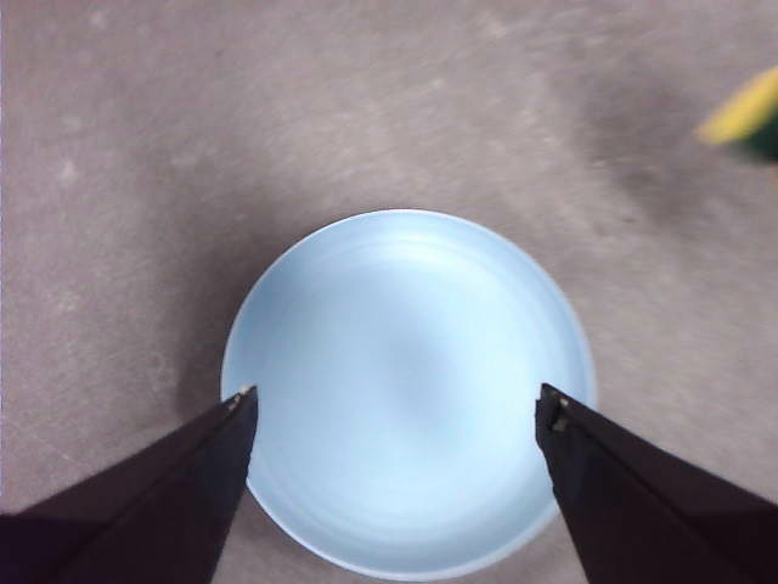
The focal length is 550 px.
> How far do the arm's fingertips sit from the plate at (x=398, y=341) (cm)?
19.3 centimeters
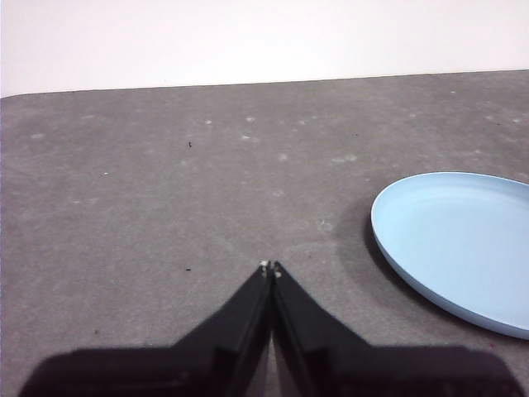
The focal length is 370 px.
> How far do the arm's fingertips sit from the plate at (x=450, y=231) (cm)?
26.1 centimeters
